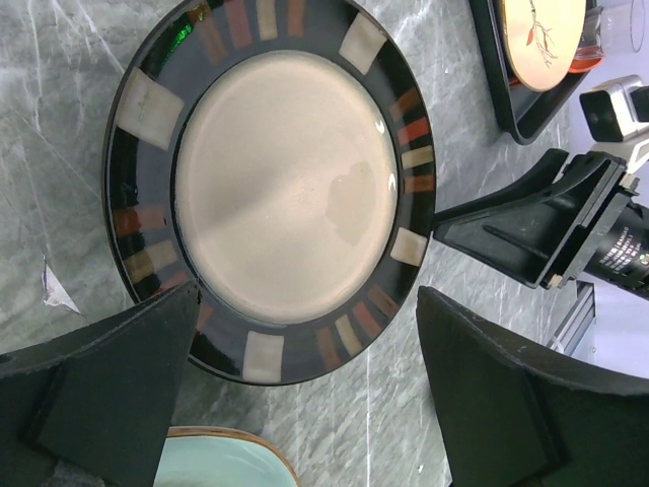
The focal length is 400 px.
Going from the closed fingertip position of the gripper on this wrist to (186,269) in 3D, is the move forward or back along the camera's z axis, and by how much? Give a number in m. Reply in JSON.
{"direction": "forward", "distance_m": 0.048}

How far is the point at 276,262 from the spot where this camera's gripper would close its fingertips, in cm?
8.9

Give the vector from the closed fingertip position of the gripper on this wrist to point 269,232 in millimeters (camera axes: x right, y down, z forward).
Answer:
(-25, -25, 81)

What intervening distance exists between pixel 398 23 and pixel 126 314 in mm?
294

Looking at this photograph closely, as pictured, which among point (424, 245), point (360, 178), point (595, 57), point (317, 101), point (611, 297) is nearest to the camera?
point (317, 101)

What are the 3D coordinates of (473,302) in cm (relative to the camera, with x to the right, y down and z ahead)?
(16.5, 6.2, 43.5)

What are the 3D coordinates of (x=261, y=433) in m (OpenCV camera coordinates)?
(-0.043, 0.130, 0.274)

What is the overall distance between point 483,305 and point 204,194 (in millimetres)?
361

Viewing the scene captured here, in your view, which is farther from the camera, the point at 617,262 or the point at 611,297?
the point at 611,297

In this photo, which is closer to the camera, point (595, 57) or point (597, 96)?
point (597, 96)

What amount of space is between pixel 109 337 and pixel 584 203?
0.283 meters

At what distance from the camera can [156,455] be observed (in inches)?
4.48

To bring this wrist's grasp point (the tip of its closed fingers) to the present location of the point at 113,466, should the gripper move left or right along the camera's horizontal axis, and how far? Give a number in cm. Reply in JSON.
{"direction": "left", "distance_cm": 4.2}

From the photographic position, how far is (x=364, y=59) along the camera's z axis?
0.244m

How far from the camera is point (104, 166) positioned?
0.157 m

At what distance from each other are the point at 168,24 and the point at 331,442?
0.305m

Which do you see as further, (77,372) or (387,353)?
(387,353)

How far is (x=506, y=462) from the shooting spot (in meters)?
0.077

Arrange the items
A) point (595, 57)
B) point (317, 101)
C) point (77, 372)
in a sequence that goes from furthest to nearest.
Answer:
point (595, 57)
point (317, 101)
point (77, 372)

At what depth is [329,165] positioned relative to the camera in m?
0.252

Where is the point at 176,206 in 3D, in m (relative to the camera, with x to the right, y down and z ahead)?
(-0.071, -0.019, 0.191)

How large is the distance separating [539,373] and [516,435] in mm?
13

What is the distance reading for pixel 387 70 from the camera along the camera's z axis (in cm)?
25.3

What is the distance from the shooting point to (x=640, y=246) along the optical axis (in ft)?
0.904

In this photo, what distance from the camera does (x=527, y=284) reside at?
280 mm

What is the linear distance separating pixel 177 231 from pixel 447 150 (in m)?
0.267

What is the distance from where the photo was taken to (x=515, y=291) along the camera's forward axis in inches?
19.73
